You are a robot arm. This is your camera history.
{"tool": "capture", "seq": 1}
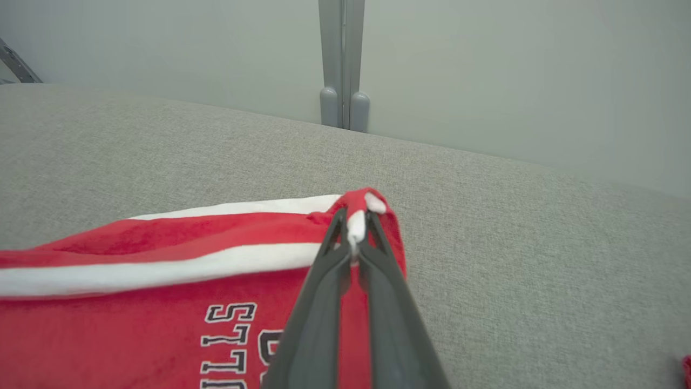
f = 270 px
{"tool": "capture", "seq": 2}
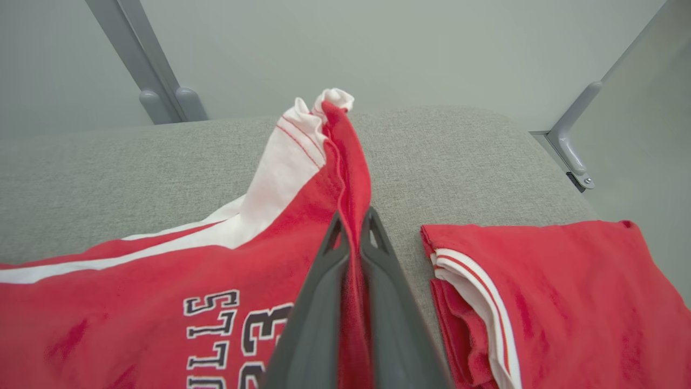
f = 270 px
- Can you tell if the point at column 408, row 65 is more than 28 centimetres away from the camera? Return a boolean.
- true
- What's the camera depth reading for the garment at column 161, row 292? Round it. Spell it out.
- sixteen centimetres
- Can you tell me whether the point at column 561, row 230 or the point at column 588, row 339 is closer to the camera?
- the point at column 588, row 339
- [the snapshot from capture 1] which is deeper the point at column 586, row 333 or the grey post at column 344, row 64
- the grey post at column 344, row 64
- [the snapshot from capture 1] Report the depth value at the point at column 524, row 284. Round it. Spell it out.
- nineteen centimetres
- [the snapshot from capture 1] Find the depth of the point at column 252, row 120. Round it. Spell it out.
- thirty centimetres
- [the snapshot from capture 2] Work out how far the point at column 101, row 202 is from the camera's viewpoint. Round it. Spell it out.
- twenty-two centimetres
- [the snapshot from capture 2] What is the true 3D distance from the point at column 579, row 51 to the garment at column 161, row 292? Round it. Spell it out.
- eighty-seven centimetres
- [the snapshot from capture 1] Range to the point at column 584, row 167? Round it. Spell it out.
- fifty-four centimetres
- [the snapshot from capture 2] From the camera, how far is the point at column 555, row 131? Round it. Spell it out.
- seventy-nine centimetres
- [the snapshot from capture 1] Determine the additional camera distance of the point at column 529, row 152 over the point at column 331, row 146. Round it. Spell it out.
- twenty-seven centimetres
